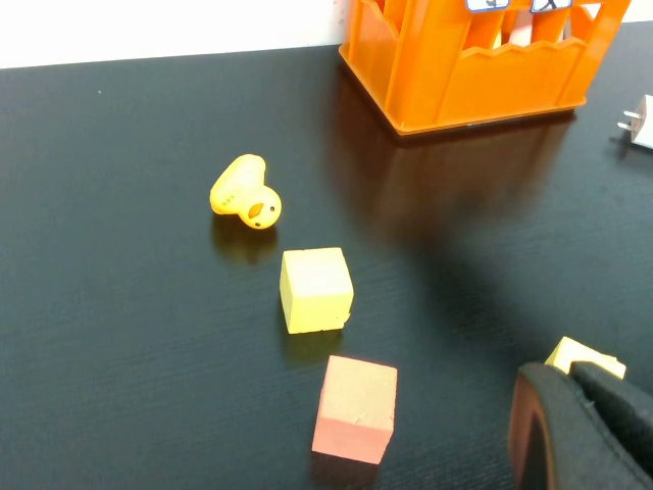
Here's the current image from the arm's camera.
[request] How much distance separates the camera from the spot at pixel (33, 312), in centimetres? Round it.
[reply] 36
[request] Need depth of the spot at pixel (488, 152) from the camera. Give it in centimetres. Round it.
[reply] 52
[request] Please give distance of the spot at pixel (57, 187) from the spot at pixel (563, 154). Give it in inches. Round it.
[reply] 16
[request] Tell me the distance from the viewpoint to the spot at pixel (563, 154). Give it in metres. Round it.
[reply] 0.54
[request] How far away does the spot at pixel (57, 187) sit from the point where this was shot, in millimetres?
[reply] 431
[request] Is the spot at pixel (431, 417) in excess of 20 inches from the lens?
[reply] no
